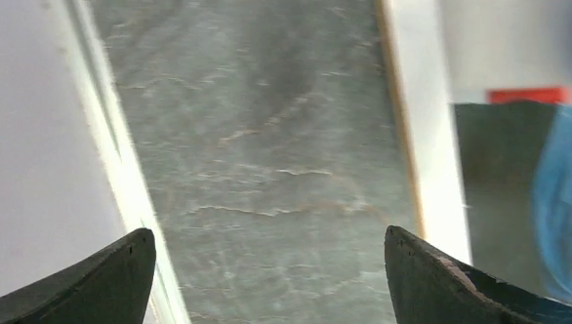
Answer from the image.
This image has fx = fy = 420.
The estimated depth of the spot at pixel <547, 233> from the camera is 16.2 cm.
The depth of the spot at pixel <169, 213> is 24.0 cm.
The distance between the camera and the spot at pixel <137, 54> comes out to 20.6 cm.
Of the spot at pixel <267, 249> and the spot at pixel <283, 68>, the camera is closer to the spot at pixel <283, 68>.
